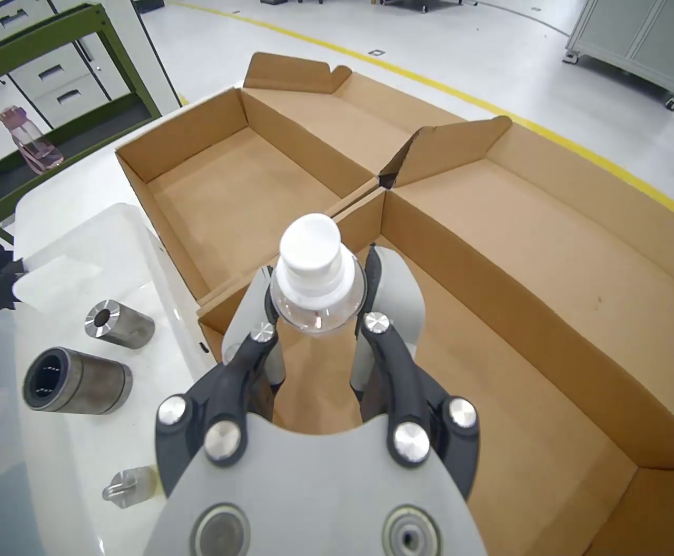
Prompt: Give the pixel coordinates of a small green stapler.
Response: I don't see a small green stapler.

